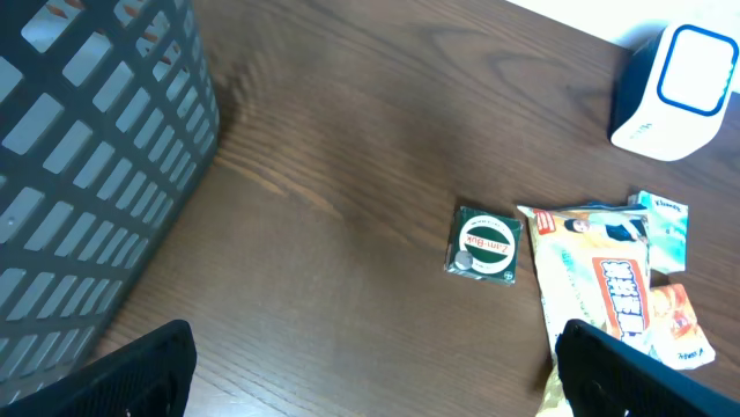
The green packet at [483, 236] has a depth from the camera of thirty-six centimetres.
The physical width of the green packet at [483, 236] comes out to six centimetres.
